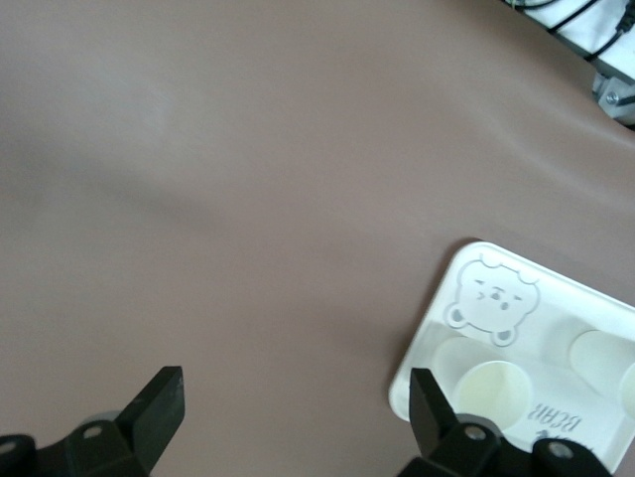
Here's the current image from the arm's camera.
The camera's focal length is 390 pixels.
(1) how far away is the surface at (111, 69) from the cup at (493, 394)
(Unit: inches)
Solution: 19.2 inches
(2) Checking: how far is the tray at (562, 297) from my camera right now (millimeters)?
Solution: 439 millimeters
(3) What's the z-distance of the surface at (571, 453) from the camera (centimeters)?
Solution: 9.3 centimeters
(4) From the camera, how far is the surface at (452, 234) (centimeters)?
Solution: 42.0 centimeters
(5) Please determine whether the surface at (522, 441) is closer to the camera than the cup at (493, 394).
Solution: No
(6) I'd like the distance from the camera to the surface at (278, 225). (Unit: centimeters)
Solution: 40.3 centimeters
